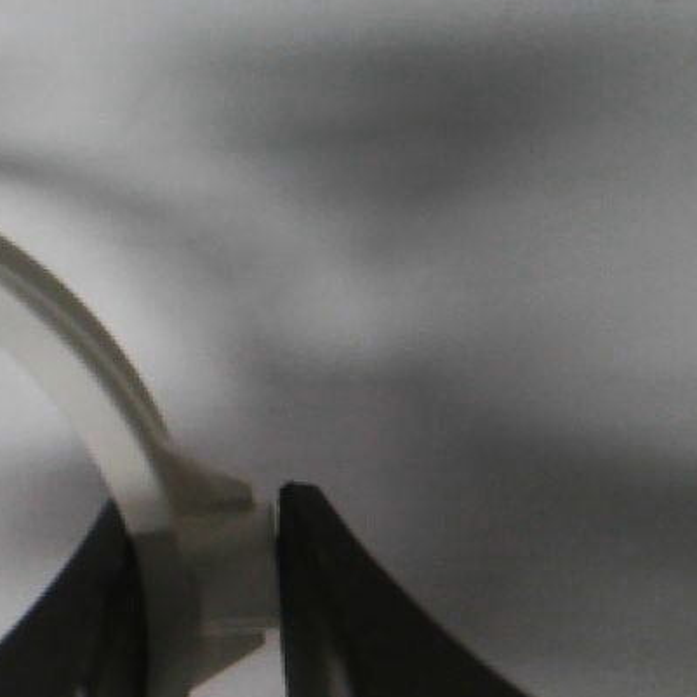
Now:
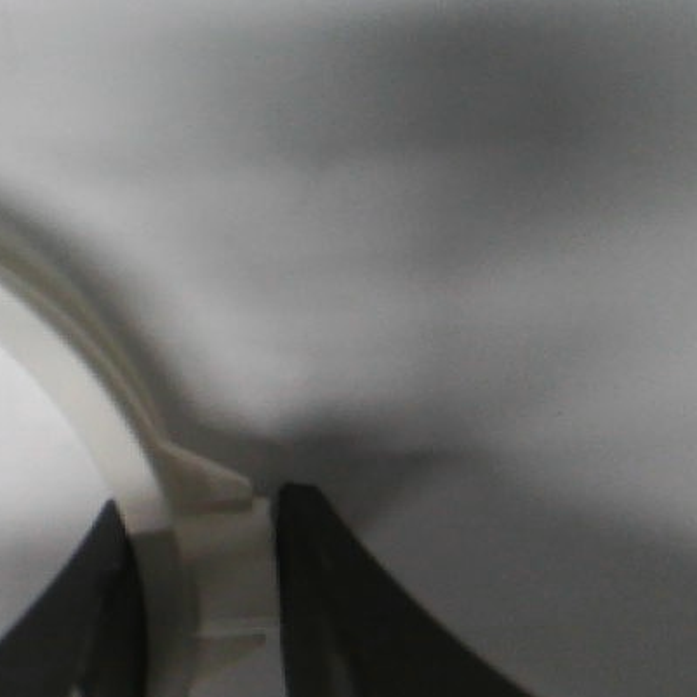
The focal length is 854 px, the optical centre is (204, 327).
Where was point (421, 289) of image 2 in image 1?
[228, 194]
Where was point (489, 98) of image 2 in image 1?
[274, 48]
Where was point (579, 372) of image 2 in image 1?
[344, 259]
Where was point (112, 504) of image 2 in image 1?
on the gripper
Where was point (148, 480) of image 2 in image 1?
moved
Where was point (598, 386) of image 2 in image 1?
[358, 269]
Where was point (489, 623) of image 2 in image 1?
[283, 452]
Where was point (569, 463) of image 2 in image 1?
[338, 328]
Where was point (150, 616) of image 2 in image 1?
on the gripper
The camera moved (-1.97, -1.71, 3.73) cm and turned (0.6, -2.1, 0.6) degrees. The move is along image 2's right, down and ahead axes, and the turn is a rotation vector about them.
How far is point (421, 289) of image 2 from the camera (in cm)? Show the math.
Same point in image 1: (228, 194)
Lens distortion: small
Without the rotation = (228, 194) rotated by (-0.6, 2.1, -0.6) degrees = (258, 203)
Shift in x = 258 - 421 = -163 px
Pixels from centre = 258 - 204 = 54 px
Depth = (focal length * move right - pixels from centre * move ahead) / shift = (854 * (-1.97) - 54 * 3.73) / (-163) = (-1682.38 - 201.42) / (-163) = -1883.8 / (-163) = 11.6 cm
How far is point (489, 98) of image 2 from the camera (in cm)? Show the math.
Same point in image 1: (274, 48)
Lens distortion: small
Without the rotation = (274, 48) rotated by (-0.6, 2.1, -0.6) degrees = (302, 56)
Shift in x = 302 - 489 = -187 px
Pixels from centre = 302 - 204 = 98 px
Depth = (focal length * move right - pixels from centre * move ahead) / shift = (854 * (-1.97) - 98 * 3.73) / (-187) = (-1682.38 - 365.54) / (-187) = -2047.92 / (-187) = 11.0 cm
